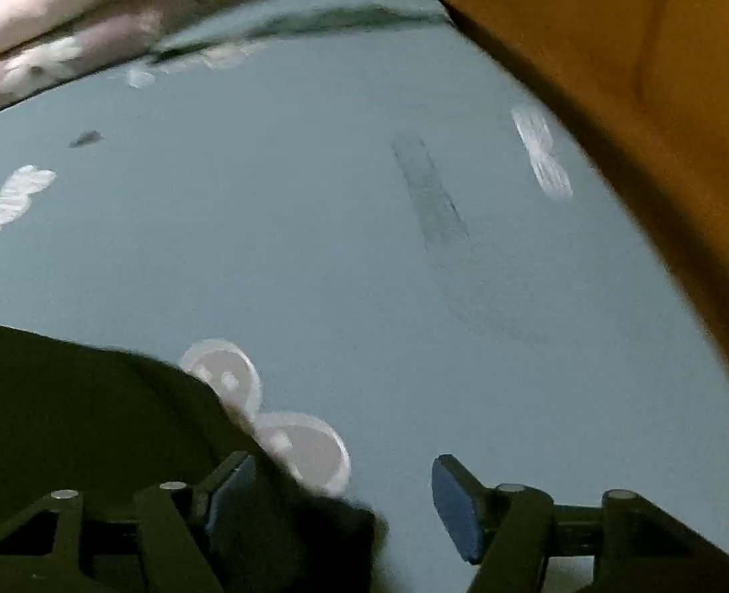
1. What depth does the camera see pixel <692, 166> at? Reply in plain English.
Depth: 0.269 m.
2. Tell me how far into the scene pixel <689, 373> sits, measured from the camera. Reply in plain English.
Approximately 0.244 m.
3. Compute the depth of pixel <562, 19> in camera coordinates. Reply in plain English.
0.391 m.
